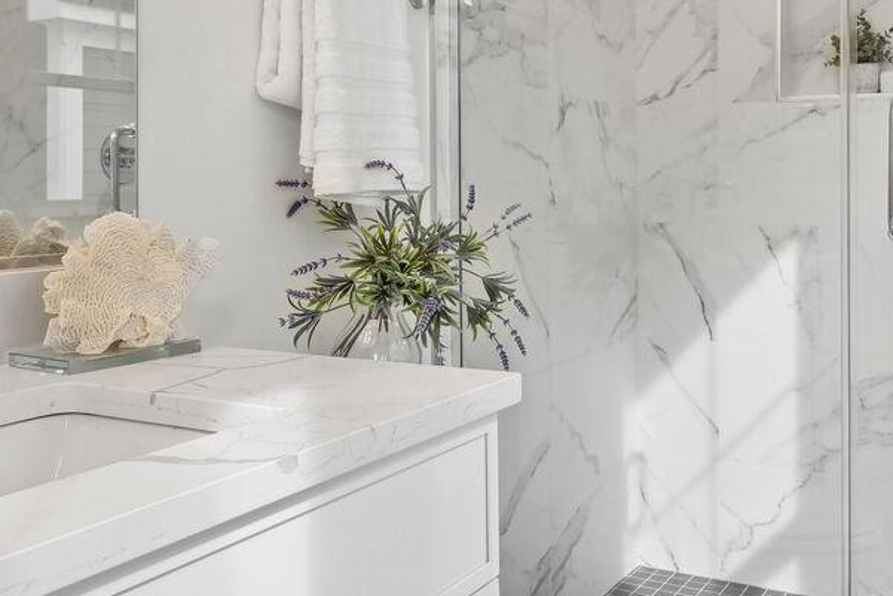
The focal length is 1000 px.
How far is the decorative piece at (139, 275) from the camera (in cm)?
116.1
